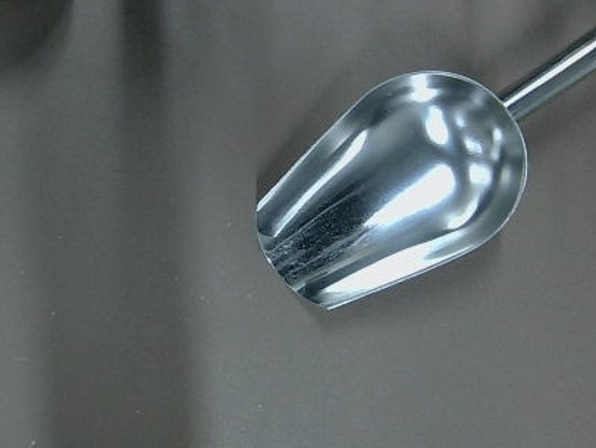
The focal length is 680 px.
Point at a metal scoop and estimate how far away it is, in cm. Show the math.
Position in the image: (416, 176)
Edges: (446, 73), (508, 217)
Span in pixels = sqrt((508 - 446)**2 + (217 - 73)**2) = 157 px
True span ~ 8.0 cm
Depth = focal length * true span / span in pixels = 680 * 8.0 / 157 = 34.6 cm
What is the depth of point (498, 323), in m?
0.381
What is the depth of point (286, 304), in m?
0.387
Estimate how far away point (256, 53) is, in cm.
38.9
